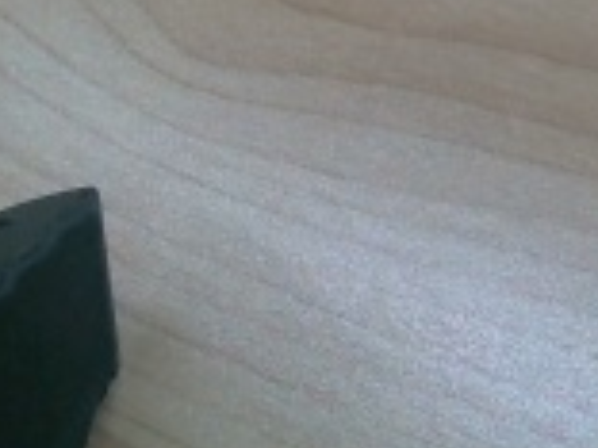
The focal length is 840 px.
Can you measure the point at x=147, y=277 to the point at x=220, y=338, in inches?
It's about 0.5 in.
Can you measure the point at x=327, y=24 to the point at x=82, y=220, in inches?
It's about 2.1 in.
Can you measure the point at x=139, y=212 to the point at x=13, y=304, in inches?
It's about 1.6 in.
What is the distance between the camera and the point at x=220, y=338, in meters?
About 0.103 m from the camera.
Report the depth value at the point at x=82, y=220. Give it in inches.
The depth is 3.2 in.
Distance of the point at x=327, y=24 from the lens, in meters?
The depth is 0.120 m.
